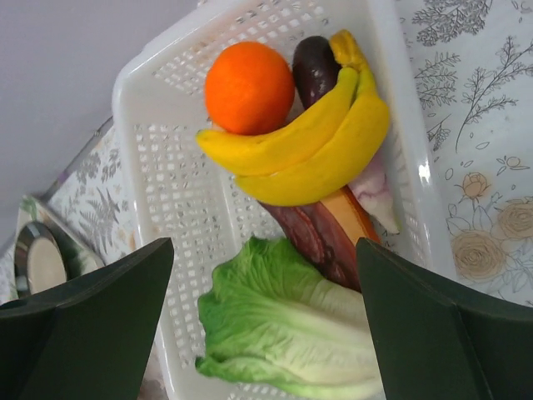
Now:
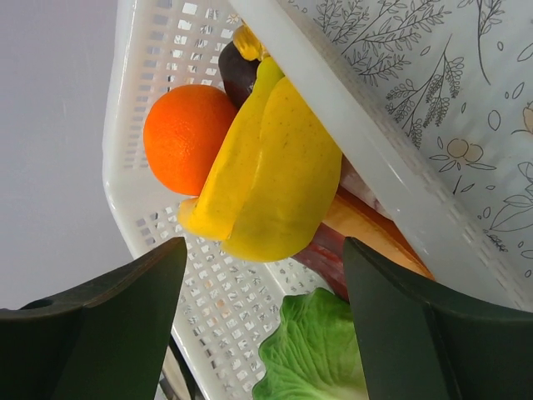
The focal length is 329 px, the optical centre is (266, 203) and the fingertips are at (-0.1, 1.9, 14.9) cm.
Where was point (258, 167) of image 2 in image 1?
[333, 140]
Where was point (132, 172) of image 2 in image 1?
[152, 79]
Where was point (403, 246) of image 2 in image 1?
[365, 227]
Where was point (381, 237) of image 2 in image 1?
[353, 216]
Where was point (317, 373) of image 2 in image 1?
[274, 293]
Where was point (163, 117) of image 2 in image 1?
[247, 61]
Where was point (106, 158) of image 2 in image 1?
[143, 57]
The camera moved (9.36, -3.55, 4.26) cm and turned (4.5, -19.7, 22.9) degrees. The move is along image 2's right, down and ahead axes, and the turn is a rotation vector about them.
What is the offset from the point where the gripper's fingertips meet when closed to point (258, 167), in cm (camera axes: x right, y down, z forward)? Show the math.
Same point in image 1: (333, 140)
Lens distortion: small
Corrected for the turn = (333, 140) rotated by (-4.5, 19.7, -22.9) degrees = (430, 112)
Disparity in x = 430 - 258 = 172 px
Pixels from centre = 430 - 266 = 164 px
Depth = (focal length · move right - pixels from centre · move ahead) / disparity = (329 · 9.36 - 164 · 4.26) / 172 = (3079.44 - 698.64) / 172 = 2380.8 / 172 = 13.8 cm
Right of the camera = (x - centre x) · depth / focal length = (258 - 266) · 13.8 / 329 = -0.3 cm
Down from the camera = (y - centre y) · depth / focal length = (167 - 203) · 13.8 / 329 = -1.5 cm
Offset = (right, down, depth) - fingertips = (-0.3, -1.5, 13.8) - (-0.1, 1.9, 14.9) = (-0.2, -3.4, -1.1) cm
Is that point where the fingertips would close? no
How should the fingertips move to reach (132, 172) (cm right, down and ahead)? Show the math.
Same point in image 1: (152, 79)
Lens distortion: small
Corrected for the turn = (152, 79) rotated by (-4.5, 19.7, -22.9) degrees = (238, 143)
Disparity in x = 238 - 132 = 106 px
Pixels from centre = 238 - 266 = -28 px
Depth = (focal length · move right - pixels from centre · move ahead) / disparity = (329 · 9.36 - (-28) · 4.26) / 106 = (3079.44 - (-119.28)) / 106 = 3198.72 / 106 = 30.2 cm
Right of the camera = (x - centre x) · depth / focal length = (132 - 266) · 30.2 / 329 = -12.3 cm
Down from the camera = (y - centre y) · depth / focal length = (172 - 203) · 30.2 / 329 = -2.8 cm
Offset = (right, down, depth) - fingertips = (-12.3, -2.8, 30.2) - (-0.1, 1.9, 14.9) = (-12.2, -4.7, 15.3) cm
Is that point where the fingertips would close? no
